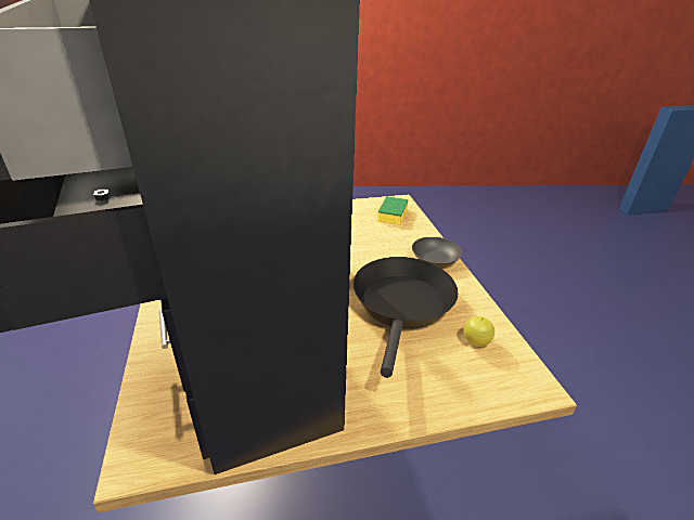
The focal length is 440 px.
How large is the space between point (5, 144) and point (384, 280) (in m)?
0.83

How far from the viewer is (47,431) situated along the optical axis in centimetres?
172.1

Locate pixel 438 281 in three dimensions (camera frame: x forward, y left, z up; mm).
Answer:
(1058, -222, -51)

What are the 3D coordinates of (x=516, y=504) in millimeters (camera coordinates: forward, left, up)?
(1534, -596, -859)

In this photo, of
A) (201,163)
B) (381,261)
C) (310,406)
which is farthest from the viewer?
(381,261)

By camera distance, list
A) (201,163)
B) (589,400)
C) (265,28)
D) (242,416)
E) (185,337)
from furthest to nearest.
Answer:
(589,400), (242,416), (185,337), (201,163), (265,28)

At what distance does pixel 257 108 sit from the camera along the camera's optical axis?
403 millimetres

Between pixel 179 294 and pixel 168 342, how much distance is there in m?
0.35

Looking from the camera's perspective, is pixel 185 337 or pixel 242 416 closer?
pixel 185 337

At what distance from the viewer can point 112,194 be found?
2.316ft

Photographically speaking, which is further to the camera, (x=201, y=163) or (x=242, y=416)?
(x=242, y=416)

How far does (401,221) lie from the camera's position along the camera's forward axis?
1.34 metres

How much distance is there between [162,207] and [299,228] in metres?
0.14

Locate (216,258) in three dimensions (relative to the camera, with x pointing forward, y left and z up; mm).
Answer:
(469, 140, 2)

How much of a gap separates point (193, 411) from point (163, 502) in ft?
3.86

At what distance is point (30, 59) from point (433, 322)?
804 mm

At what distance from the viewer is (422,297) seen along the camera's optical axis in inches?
40.64

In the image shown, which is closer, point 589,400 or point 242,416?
point 242,416

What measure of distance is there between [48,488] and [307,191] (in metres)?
1.72

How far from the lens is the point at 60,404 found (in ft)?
5.99

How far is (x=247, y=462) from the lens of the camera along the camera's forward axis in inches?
26.85

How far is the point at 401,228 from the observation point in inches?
51.60

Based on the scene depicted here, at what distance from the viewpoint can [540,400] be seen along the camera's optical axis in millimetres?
799
